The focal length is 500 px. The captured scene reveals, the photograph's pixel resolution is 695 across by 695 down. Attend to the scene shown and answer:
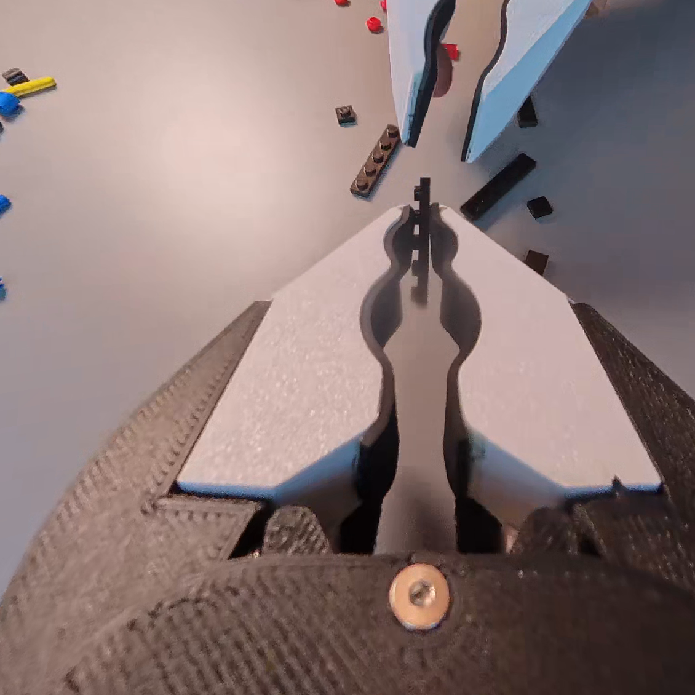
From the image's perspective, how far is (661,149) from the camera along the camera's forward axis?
0.616ft

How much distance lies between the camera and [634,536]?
0.060 meters

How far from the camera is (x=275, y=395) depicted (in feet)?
0.269

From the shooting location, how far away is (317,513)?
0.245ft

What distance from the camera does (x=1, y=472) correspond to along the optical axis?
187 mm

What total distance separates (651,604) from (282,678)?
0.036 metres

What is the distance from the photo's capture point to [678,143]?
0.188 meters

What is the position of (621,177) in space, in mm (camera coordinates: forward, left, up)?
(187, -118, 74)

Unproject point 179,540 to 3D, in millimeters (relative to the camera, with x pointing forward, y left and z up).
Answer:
(67, 18, -21)

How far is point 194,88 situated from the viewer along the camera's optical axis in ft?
0.793

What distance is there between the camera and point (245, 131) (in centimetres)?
22.6

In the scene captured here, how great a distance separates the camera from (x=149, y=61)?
0.832ft

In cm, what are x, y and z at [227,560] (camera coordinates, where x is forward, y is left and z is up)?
(6.5, 1.3, -2.3)
